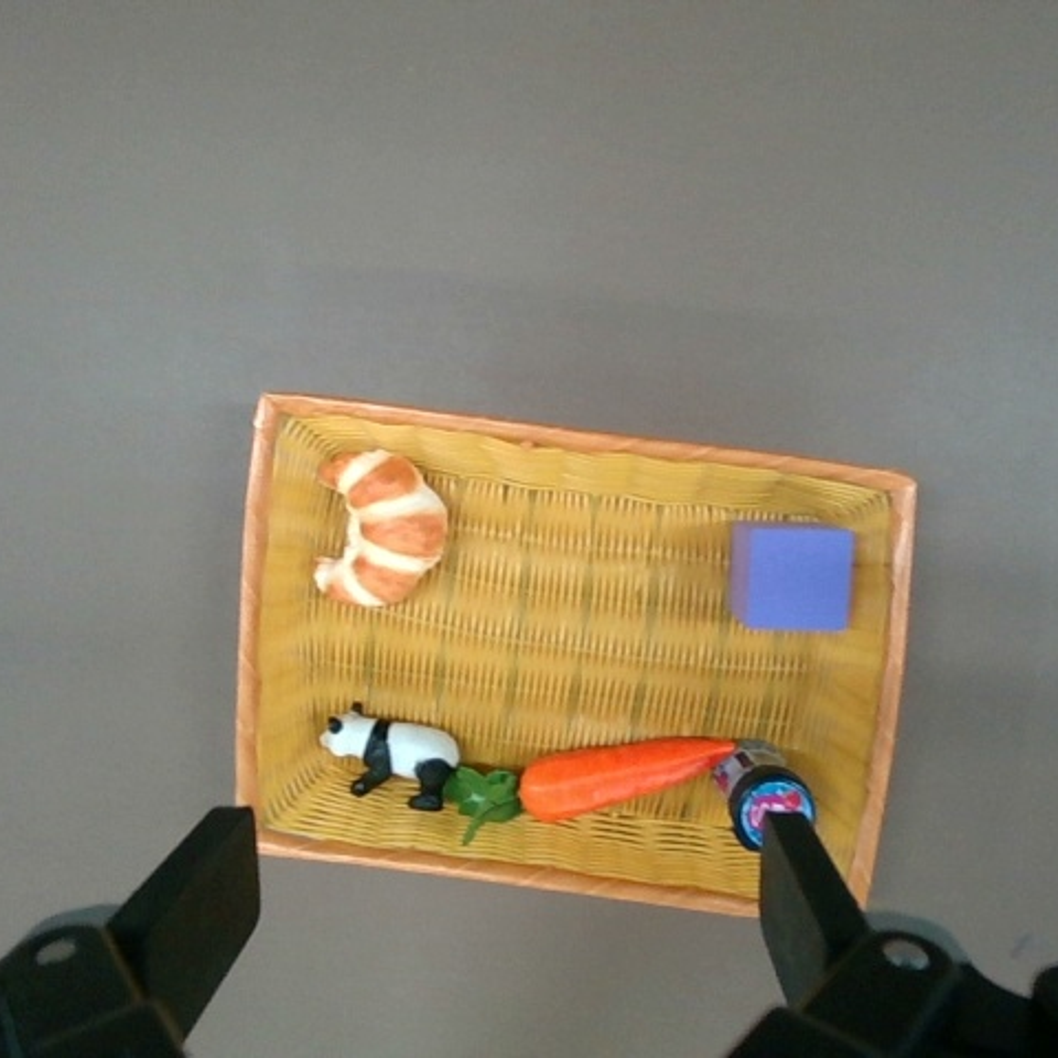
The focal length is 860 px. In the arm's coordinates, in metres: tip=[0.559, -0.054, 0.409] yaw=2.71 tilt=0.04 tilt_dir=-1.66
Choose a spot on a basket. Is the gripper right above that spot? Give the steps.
Basket: pixel (571, 622)
Going straight down, the gripper lands at: (556, 600)
Gap right in the picture: about 0.009 m
Gap up in the picture: about -0.016 m
Picture right, in the arm's axes = (cos(yaw), sin(yaw)) = (cos(2.71), sin(2.71)) = (-0.908, 0.418)
Picture up, in the arm's axes = (-sin(yaw), cos(yaw)) = (-0.418, -0.908)
Move = gap right * picture right + gap up * picture up = 0.009 * (-0.908, 0.418) + (-0.016) * (-0.418, -0.908) = (-0.001, 0.018) m
Goal = tip + move = (0.559, -0.054) + (-0.001, 0.018) = (0.558, -0.036) m
Distance to move = sqrt((-0.001)^2 + 0.018^2) = 0.018 m
Lined up (within 0.02 m)? 0.018 < 0.02, so yes
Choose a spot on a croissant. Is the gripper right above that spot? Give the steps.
Croissant: pixel (395, 534)
Going straight down, the gripper lands at: (556, 600)
Gap right in the picture: about -0.096 m
Gap up in the picture: about 0.048 m
Picture right, in the arm's axes = (cos(yaw), sin(yaw)) = (cos(2.71), sin(2.71)) = (-0.908, 0.418)
Picture up, in the arm's axes = (-sin(yaw), cos(yaw)) = (-0.418, -0.908)
Move = gap right * picture right + gap up * picture up = -0.096 * (-0.908, 0.418) + 0.048 * (-0.418, -0.908) = (0.067, -0.084) m
Goal = tip + move = (0.559, -0.054) + (0.067, -0.084) = (0.626, -0.138) m
Distance to move = sqrt(0.067^2 + (-0.084)^2) = 0.107 m
Lined up (within 0.02 m)? 0.107 >= 0.02, so no
